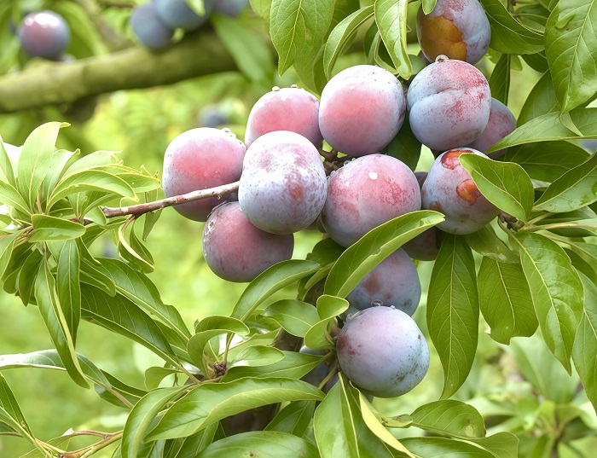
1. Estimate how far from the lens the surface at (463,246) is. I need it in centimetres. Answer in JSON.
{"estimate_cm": 61.2}
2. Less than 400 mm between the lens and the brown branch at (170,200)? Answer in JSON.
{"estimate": false}
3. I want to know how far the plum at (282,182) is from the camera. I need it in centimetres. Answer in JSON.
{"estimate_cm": 54.9}
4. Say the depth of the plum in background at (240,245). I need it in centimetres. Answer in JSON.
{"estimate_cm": 58.0}
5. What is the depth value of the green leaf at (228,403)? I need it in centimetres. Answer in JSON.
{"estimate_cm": 51.8}
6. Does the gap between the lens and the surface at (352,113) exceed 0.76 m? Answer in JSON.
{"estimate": false}
